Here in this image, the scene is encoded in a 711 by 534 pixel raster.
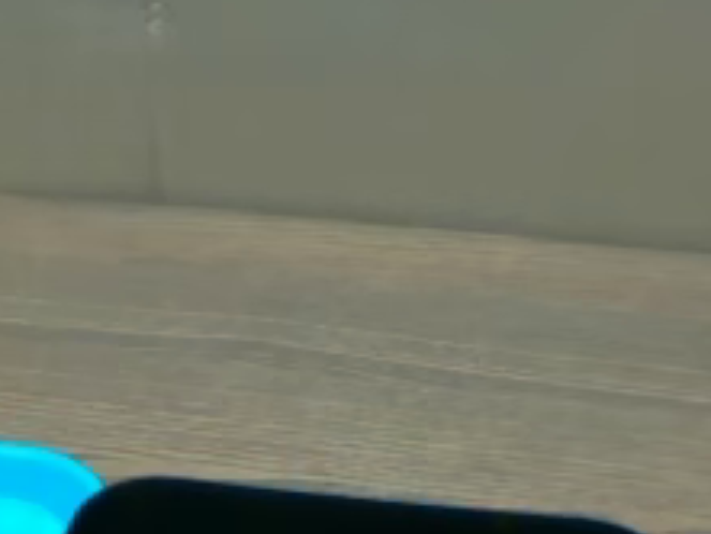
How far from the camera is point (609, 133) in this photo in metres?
0.599

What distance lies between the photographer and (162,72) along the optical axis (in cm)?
61.0

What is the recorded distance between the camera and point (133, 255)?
58.1cm

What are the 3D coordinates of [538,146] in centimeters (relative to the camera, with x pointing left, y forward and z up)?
(-10.5, 60.8, 7.0)

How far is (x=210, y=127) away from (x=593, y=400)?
28.5 cm

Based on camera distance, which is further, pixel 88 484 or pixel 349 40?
pixel 349 40

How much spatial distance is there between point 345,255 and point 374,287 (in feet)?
0.140

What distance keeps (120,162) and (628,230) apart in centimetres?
31.1

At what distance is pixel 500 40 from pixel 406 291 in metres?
0.150

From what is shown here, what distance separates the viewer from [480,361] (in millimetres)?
499

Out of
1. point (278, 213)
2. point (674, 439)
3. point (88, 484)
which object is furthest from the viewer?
point (278, 213)

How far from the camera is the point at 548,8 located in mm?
569

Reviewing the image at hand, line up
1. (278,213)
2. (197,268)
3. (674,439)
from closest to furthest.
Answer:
(674,439) < (197,268) < (278,213)

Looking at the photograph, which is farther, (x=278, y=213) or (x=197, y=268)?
(x=278, y=213)

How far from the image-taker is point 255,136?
2.044 feet

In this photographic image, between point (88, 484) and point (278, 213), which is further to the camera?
point (278, 213)

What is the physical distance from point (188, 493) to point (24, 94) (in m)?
0.369

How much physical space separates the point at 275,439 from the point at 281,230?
0.689 ft

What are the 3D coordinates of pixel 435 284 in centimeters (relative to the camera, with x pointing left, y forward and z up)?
(-4.3, 56.6, -0.9)

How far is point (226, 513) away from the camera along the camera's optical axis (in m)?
0.340

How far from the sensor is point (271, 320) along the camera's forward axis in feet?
1.720

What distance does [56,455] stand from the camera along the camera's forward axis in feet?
1.268

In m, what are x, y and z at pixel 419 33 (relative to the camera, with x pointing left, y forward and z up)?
(-0.035, 0.584, 0.131)
